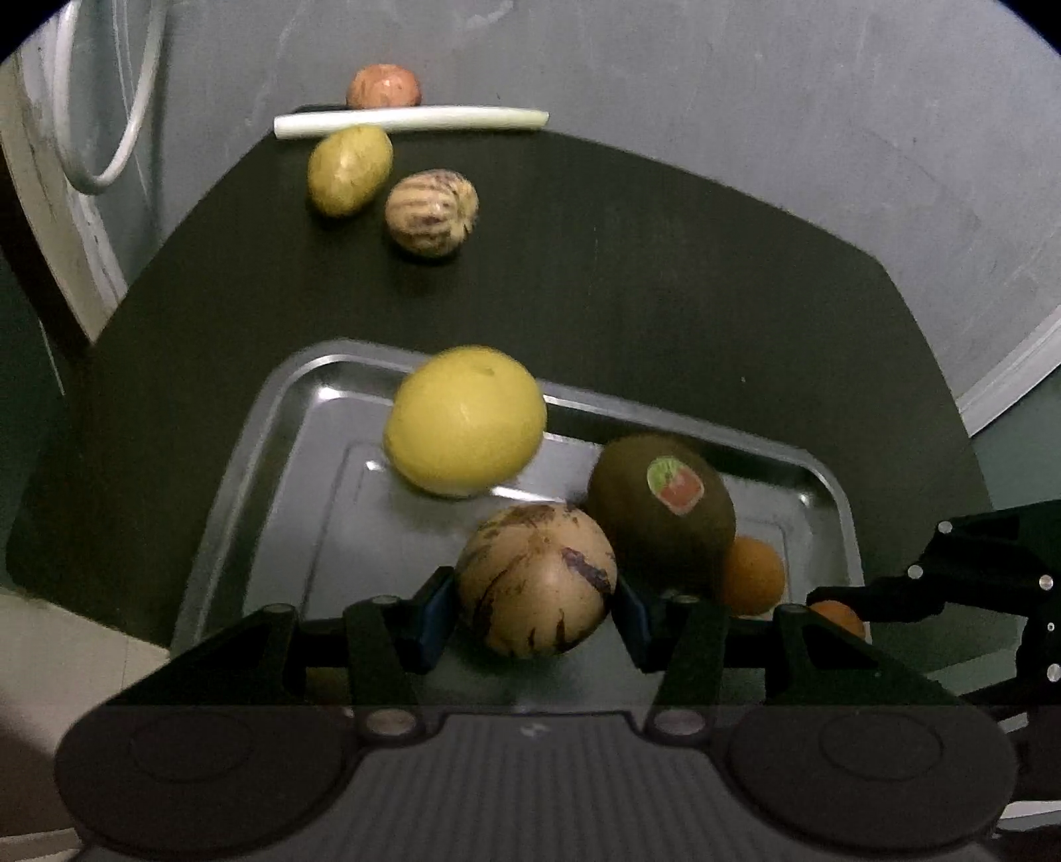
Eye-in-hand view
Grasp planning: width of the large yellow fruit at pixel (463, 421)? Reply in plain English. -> That'd be about 5.9 cm.
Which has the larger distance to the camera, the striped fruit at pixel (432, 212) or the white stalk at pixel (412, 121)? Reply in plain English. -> The white stalk is farther.
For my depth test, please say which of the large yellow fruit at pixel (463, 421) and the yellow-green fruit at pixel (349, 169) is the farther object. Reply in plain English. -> The yellow-green fruit, by depth.
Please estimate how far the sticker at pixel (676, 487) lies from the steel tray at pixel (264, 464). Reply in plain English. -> 16.8 cm or so.
